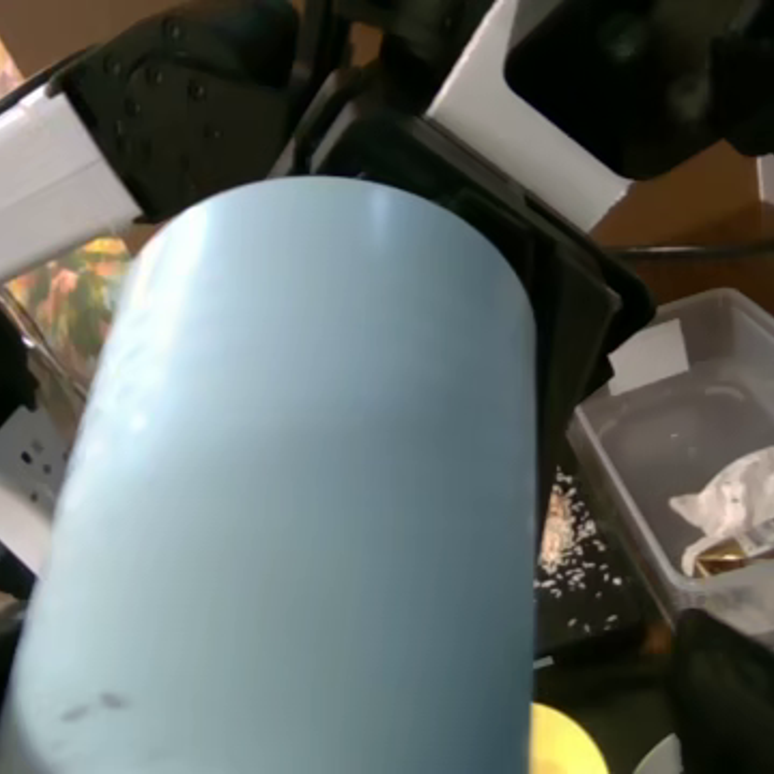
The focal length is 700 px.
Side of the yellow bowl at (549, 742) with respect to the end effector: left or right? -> For alignment with the yellow bowl at (549, 742), the direction of travel is right.
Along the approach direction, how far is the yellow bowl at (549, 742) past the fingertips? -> Only counting the approach direction, the yellow bowl at (549, 742) is forward of the fingertip plane by 9.6 in.
